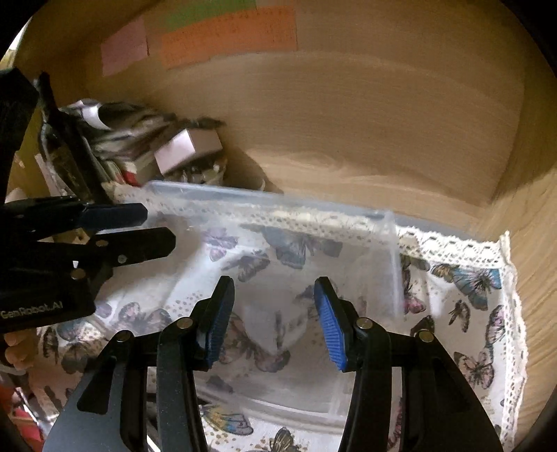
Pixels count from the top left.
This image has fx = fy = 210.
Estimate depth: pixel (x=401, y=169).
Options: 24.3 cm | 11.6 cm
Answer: 24.3 cm
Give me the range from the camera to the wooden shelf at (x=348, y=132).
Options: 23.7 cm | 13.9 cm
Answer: 23.7 cm
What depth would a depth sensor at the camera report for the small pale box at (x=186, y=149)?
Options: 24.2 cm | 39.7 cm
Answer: 24.2 cm
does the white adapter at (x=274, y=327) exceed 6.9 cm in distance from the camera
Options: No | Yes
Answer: Yes
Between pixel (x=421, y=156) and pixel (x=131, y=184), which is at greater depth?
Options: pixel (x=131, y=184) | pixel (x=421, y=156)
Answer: pixel (x=131, y=184)
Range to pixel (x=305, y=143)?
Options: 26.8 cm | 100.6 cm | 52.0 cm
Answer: 26.8 cm
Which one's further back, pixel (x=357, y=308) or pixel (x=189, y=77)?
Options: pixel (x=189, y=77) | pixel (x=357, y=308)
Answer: pixel (x=189, y=77)
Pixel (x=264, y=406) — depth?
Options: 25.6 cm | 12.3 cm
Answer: 12.3 cm
